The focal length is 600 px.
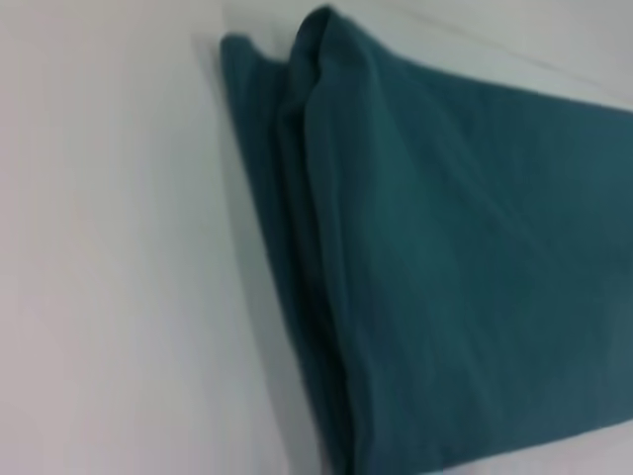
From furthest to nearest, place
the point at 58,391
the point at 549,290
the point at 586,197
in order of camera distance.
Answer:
the point at 586,197 → the point at 549,290 → the point at 58,391

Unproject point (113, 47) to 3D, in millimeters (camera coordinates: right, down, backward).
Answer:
(-84, -83, -261)

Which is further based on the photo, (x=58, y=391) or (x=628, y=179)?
(x=628, y=179)

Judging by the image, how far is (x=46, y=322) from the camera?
19.3cm

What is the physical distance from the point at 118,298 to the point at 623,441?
11.06 inches

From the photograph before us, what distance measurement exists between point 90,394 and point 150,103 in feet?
0.414

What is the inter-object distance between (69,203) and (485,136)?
26.6cm

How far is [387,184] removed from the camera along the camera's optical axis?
0.274 meters

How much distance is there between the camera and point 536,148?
41.6 cm

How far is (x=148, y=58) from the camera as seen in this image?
269 mm

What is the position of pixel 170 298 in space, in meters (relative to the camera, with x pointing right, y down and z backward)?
(-0.051, 0.021, -0.220)

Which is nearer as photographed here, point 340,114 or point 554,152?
point 340,114

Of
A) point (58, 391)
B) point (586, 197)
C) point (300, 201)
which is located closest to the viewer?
point (58, 391)

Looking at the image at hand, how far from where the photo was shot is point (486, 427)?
257mm

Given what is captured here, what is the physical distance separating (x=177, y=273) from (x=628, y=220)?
347mm

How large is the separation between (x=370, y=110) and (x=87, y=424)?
17.3 centimetres

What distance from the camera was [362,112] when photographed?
271mm

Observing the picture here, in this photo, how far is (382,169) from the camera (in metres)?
0.269

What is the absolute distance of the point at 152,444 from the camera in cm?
19.3

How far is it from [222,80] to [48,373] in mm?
160

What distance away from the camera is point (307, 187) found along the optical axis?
0.264 metres

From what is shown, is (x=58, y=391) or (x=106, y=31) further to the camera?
(x=106, y=31)

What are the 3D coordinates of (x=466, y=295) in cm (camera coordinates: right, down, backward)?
(7.4, 2.5, -28.5)
